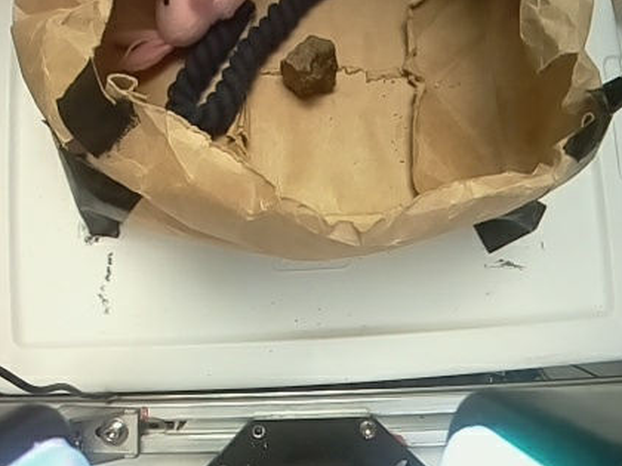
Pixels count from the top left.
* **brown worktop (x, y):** brown worktop not found
* **farther from viewpoint the surface at 120,200 vs the metal rail at 256,404:** the metal rail at 256,404
* **range to the white plastic lid at 316,315:** 284 mm
* **depth to the surface at 397,95:** 311 mm
